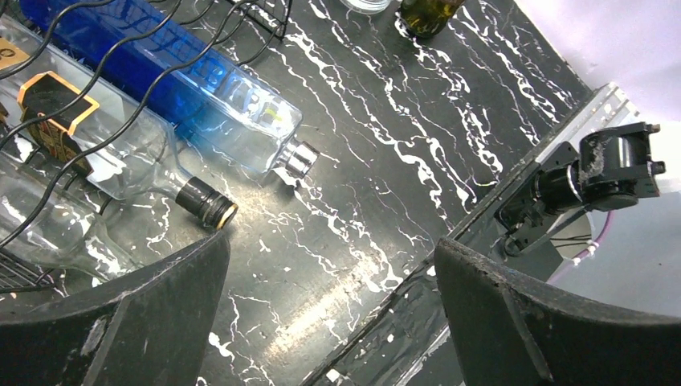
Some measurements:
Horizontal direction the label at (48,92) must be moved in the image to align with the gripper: right.
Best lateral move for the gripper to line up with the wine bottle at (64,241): left.
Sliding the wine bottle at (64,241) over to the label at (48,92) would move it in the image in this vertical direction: up.
